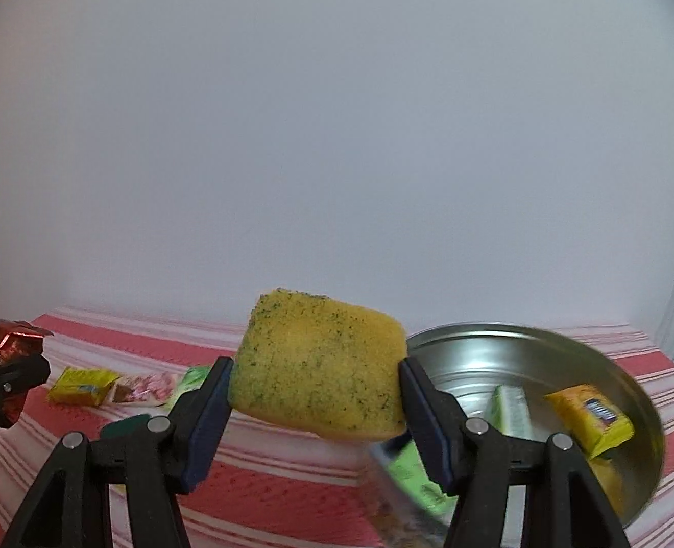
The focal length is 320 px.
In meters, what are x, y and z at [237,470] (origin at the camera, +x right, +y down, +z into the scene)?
(-0.071, 0.146, 0.191)

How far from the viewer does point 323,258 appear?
1.304ft

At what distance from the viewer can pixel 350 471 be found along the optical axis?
19.9 cm

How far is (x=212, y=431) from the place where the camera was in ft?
0.272

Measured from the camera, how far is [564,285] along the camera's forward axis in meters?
0.402

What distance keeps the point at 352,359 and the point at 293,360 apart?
0.068 ft

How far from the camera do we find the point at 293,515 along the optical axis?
0.158 m

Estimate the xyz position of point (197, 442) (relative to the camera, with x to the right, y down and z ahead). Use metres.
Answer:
(-0.038, 0.048, 0.072)

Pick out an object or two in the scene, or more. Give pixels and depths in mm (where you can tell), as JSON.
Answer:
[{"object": "round tin", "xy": [619, 389]}, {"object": "red packet", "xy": [13, 340]}, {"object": "yellow sponge", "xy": [319, 369], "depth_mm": 103}, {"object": "striped cloth", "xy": [261, 492], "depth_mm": 175}]

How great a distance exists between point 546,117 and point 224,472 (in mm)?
534

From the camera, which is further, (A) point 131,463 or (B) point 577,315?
(B) point 577,315

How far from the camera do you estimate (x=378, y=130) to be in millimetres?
343

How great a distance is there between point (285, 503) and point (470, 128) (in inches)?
16.33

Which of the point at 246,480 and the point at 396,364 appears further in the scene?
the point at 246,480

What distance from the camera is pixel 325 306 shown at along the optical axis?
4.80 inches

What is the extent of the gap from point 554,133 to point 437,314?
31.3cm

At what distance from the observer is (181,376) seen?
11.48 inches

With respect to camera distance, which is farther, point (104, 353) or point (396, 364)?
point (104, 353)
